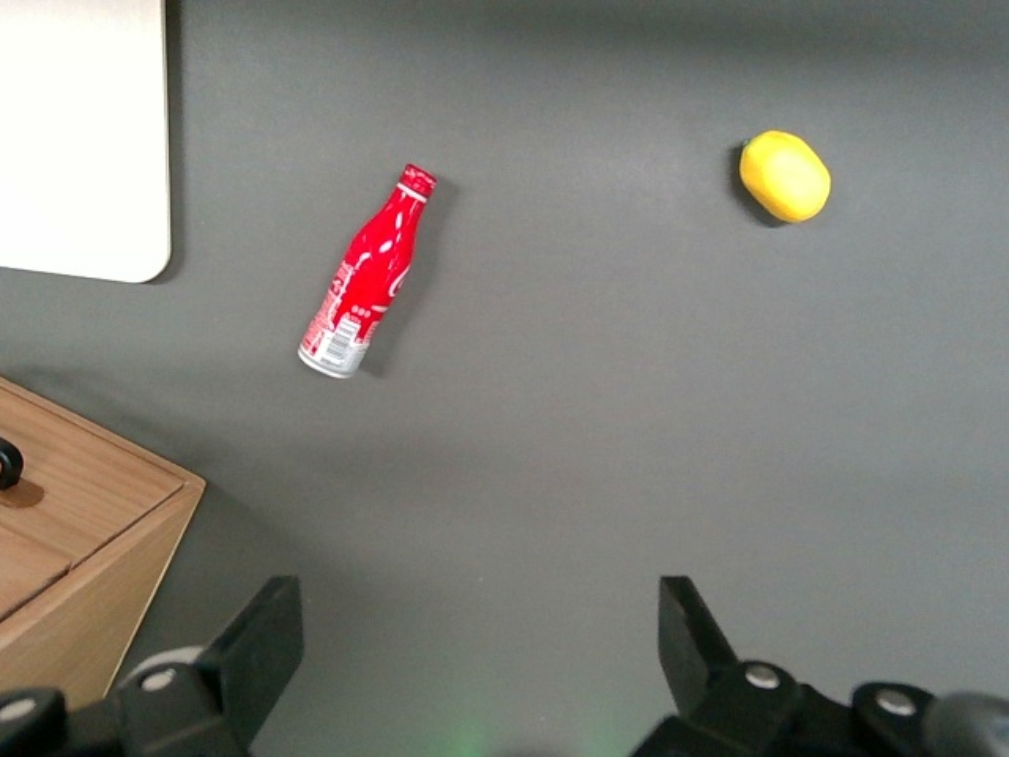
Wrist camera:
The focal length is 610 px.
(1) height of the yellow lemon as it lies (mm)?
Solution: Approx. 40 mm.
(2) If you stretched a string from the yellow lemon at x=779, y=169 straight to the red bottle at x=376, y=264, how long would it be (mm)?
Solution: Approx. 333 mm.
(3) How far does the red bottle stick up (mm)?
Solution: Approx. 52 mm.
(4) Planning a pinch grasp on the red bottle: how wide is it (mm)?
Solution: Approx. 49 mm.
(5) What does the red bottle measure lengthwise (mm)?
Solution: Approx. 185 mm.
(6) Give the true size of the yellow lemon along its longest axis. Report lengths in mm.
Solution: Approx. 82 mm.
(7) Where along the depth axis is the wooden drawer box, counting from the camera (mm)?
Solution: Approx. 484 mm.
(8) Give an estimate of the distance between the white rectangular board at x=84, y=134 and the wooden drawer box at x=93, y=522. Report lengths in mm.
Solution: Approx. 327 mm.
